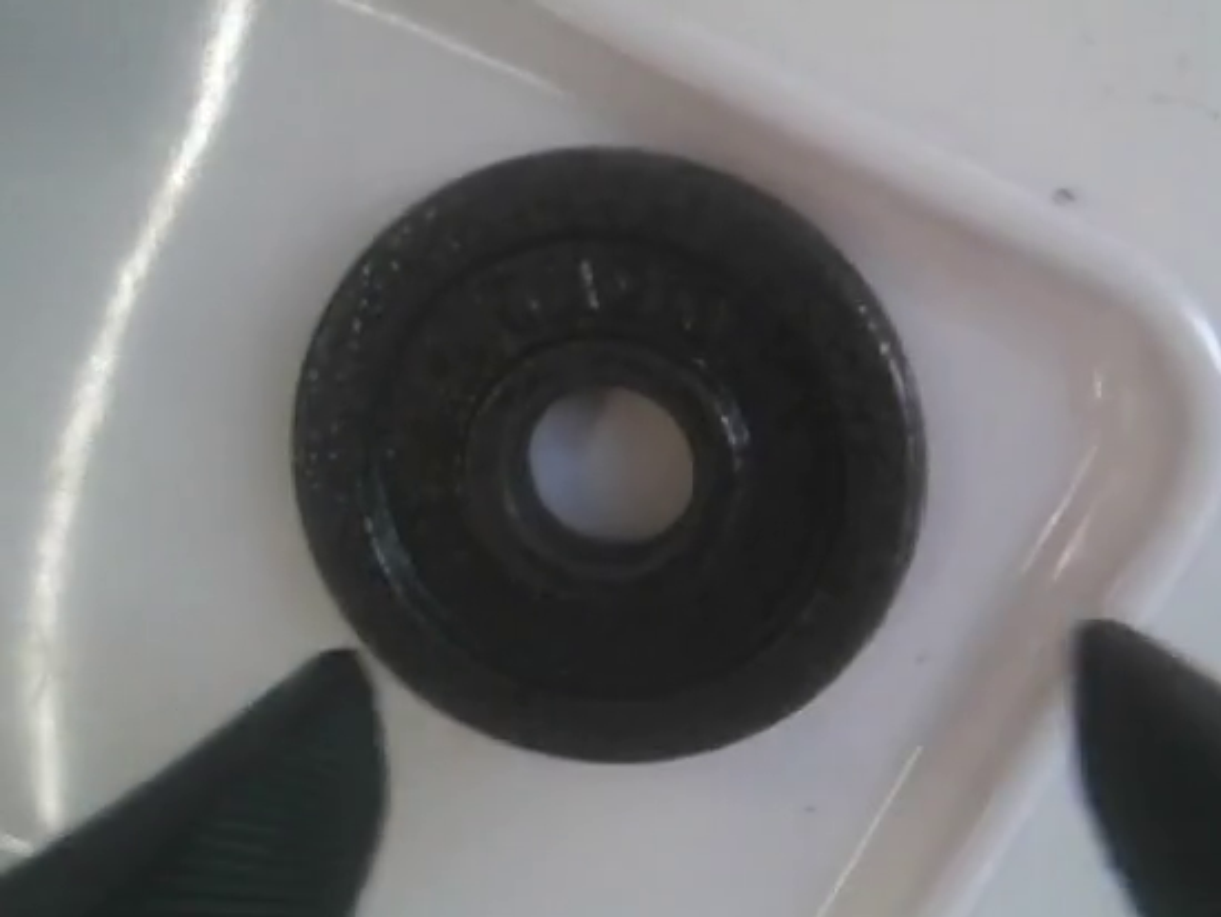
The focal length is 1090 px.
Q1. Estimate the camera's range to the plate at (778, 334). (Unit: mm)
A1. From the lens, the plate at (778, 334) is about 154 mm away.

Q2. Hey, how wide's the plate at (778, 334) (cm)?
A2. A grasp on the plate at (778, 334) requires a jaw opening of about 9.1 cm.

